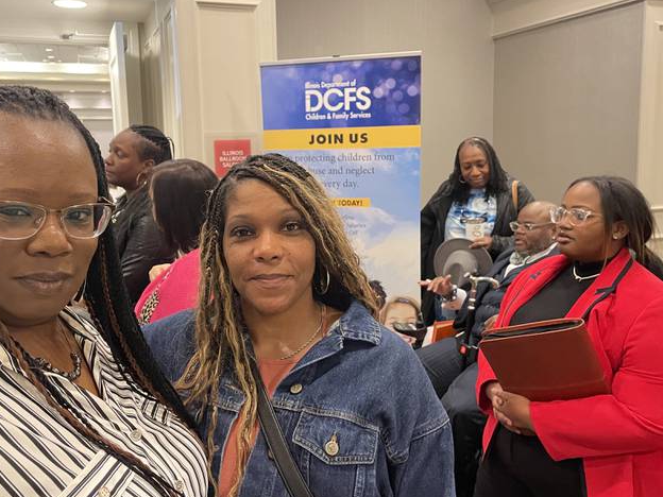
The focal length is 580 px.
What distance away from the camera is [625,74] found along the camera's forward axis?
14.5 feet

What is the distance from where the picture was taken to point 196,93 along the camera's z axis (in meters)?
3.62

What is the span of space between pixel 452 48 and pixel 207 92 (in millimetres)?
2844

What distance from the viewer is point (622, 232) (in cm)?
184

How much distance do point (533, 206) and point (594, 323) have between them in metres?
1.08

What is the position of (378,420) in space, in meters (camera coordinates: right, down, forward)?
(0.08, 0.31, 1.06)

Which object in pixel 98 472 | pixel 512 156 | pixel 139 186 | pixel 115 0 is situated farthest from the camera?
pixel 512 156

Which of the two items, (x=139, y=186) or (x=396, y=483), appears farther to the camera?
(x=139, y=186)

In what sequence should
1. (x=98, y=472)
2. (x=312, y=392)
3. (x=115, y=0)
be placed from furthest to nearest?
1. (x=115, y=0)
2. (x=312, y=392)
3. (x=98, y=472)

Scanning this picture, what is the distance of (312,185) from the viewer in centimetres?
114

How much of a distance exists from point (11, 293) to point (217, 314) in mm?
508

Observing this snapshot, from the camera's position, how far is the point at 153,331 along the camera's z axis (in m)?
1.20

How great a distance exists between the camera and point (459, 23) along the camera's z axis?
18.0ft

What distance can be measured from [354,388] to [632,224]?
47.8 inches

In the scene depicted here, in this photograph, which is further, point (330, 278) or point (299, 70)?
point (299, 70)

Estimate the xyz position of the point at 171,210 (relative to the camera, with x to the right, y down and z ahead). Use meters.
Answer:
(-0.56, -0.13, 1.98)

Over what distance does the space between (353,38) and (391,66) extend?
2225mm

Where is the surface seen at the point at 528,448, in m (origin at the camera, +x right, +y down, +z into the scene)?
(0.58, 0.59, 1.77)

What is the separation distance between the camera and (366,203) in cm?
319

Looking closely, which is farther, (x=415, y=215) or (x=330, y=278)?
(x=415, y=215)

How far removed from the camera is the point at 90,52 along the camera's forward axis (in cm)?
701

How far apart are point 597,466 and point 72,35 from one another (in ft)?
17.5

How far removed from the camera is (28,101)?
26.7 inches
